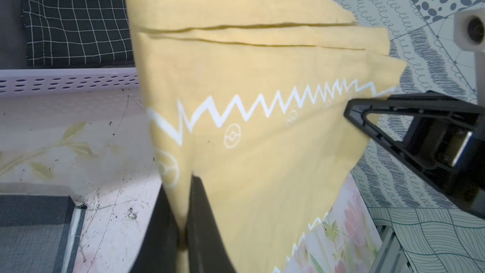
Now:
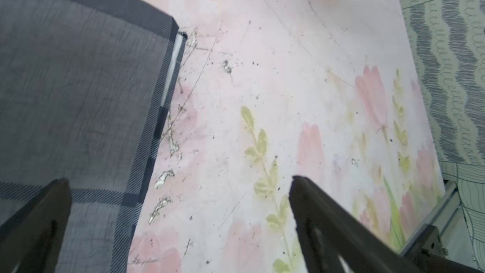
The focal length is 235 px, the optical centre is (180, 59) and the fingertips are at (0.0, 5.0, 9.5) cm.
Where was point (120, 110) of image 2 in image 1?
out of view
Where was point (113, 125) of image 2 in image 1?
out of view
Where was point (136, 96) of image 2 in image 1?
out of view
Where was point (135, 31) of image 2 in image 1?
[29, 231]
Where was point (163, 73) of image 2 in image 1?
[59, 257]
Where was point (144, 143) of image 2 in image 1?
out of view
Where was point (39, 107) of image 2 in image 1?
out of view
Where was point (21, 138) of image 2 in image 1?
out of view
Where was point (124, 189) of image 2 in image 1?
out of view
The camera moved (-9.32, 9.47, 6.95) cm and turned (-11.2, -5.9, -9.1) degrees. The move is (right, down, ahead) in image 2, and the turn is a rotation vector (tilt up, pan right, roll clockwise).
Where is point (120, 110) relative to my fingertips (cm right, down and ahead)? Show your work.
Match in image 1: out of view, so can't triangulate
Depth ≈ 15.9 cm
Right of the camera ≈ -4.1 cm
Down from the camera ≈ 3.2 cm
From the fingertips = (right, down, depth) − fingertips = (-4.1, 3.2, 15.9) − (0.0, 5.0, 9.5) = (-4.1, -1.8, 6.4) cm
Would closing now pinch that exact spot? no
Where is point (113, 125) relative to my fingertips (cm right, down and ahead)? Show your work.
Match in image 1: out of view, so can't triangulate
Depth ≈ 15.5 cm
Right of the camera ≈ -4.4 cm
Down from the camera ≈ 4.1 cm
From the fingertips = (right, down, depth) − fingertips = (-4.4, 4.1, 15.5) − (0.0, 5.0, 9.5) = (-4.4, -0.9, 6.0) cm
Would closing now pinch that exact spot? no
